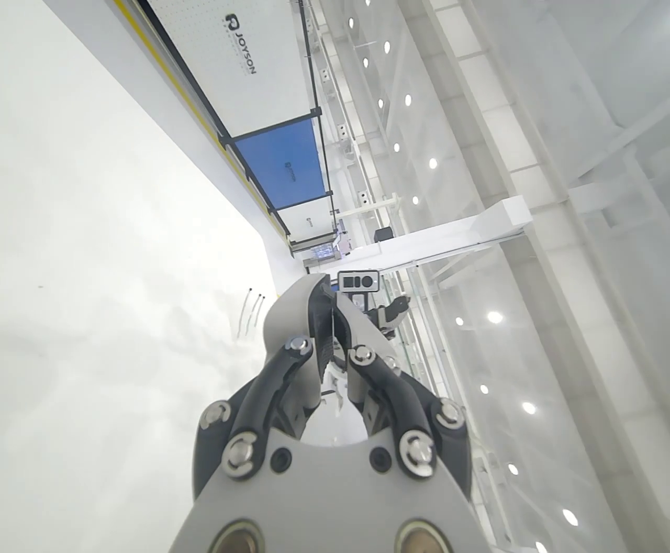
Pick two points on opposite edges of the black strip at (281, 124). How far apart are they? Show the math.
Real size ≈ 83.7 cm
Opposite edges: (231, 142), (321, 110)
Size in pixels = √((321 - 231)² + (142 - 110)²) = 96 px
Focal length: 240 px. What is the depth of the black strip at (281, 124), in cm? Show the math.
Distance from the camera = focal length × real size / size in pixels = 240 × 83.7 / 96 = 209.2 cm
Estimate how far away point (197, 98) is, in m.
1.756
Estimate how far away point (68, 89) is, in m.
0.226
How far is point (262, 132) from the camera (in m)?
2.073
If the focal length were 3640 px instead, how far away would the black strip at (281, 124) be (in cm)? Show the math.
Distance from the camera = focal length × real size / size in pixels = 3640 × 83.7 / 96 = 3173.6 cm
